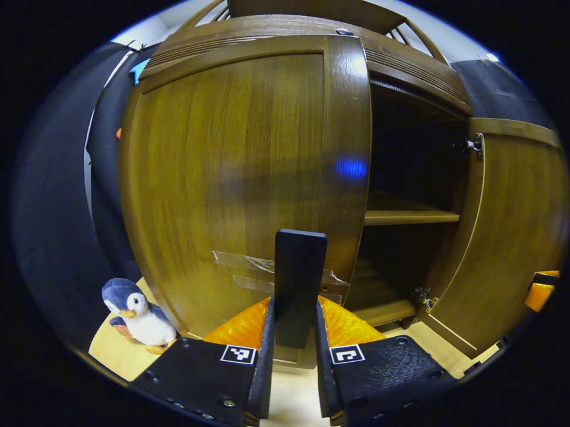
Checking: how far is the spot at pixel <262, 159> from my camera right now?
13.7 cm
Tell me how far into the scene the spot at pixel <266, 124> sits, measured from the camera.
12.3 cm
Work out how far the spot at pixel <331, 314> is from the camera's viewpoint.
10.3 cm
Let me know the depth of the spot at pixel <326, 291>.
15.1 cm
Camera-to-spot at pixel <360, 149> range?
11.7 cm
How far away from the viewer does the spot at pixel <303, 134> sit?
12.1 cm
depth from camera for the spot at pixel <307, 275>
10.3 cm
